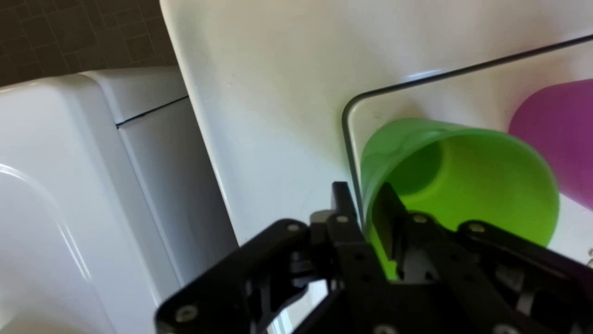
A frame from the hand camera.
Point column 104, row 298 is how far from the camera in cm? Roughly 23.4 centimeters
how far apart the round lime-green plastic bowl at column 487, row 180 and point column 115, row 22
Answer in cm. Roughly 114.7 centimeters
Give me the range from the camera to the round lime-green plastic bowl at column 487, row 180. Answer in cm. Roughly 17.9 centimeters
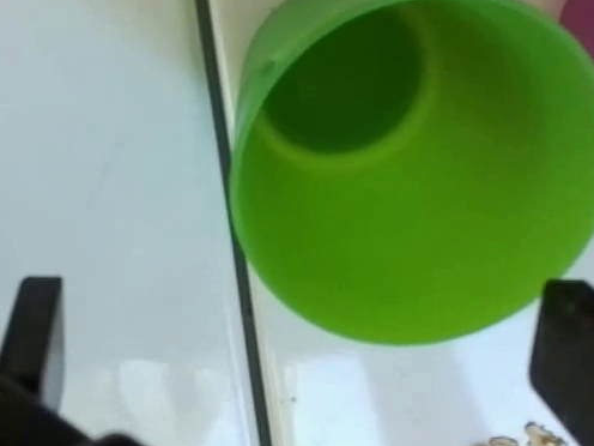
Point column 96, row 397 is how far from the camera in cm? Roughly 28.6 centimeters
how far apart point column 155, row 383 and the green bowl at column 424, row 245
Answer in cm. Roughly 11.0 centimeters
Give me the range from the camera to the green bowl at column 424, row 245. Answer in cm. Roughly 22.7 centimeters
